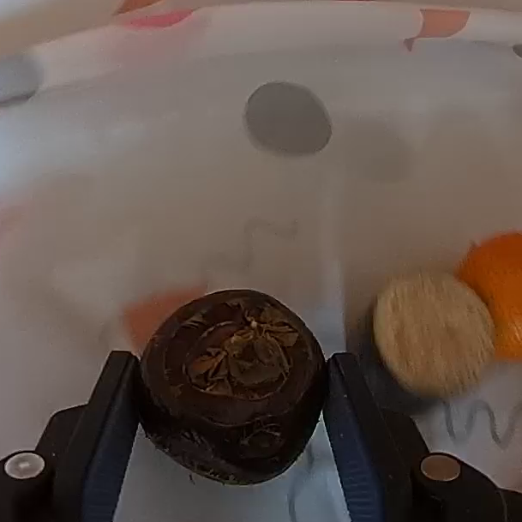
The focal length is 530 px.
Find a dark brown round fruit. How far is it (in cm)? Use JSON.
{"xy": [231, 385], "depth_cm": 10.4}
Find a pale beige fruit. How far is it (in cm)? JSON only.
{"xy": [433, 332], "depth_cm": 12.4}
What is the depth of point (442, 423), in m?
0.137
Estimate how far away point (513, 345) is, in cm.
13.0
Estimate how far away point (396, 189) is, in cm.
17.5
